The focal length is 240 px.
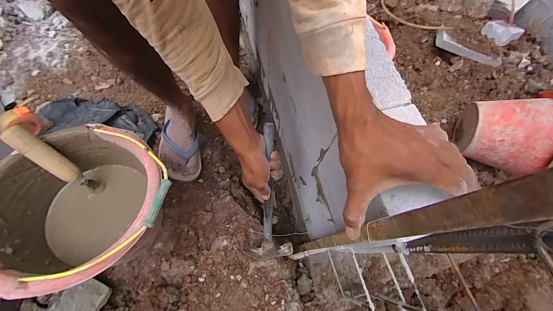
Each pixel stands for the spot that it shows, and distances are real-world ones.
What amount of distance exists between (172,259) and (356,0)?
59.0 centimetres

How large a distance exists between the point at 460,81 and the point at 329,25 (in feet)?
3.529

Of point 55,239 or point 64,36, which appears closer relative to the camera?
point 55,239

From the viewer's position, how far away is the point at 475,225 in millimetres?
117

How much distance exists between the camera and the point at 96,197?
1.654 feet

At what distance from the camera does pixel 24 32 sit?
30.91 inches

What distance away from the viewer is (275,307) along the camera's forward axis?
22.39 inches

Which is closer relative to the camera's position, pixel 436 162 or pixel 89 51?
pixel 436 162

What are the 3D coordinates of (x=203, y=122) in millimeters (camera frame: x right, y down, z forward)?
(-245, -109, 799)

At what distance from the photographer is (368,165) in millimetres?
239

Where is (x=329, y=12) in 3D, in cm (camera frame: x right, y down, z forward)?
(4.9, -13.3, 22.4)

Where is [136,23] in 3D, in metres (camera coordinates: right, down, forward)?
(-0.163, -0.155, 0.280)

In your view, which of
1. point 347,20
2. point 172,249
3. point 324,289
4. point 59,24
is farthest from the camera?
point 59,24

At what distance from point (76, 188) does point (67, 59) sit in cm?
47.2

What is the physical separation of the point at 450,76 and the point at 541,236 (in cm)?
108.7

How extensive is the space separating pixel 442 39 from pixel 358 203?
105.5cm

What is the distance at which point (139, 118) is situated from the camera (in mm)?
691

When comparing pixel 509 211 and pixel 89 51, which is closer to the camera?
pixel 509 211

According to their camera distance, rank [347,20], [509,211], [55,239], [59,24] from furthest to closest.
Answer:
[59,24] → [55,239] → [347,20] → [509,211]

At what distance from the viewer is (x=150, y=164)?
1.426 ft

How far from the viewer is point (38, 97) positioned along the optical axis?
26.52 inches

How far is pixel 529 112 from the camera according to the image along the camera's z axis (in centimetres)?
74.1

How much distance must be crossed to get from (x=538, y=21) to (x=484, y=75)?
0.393m
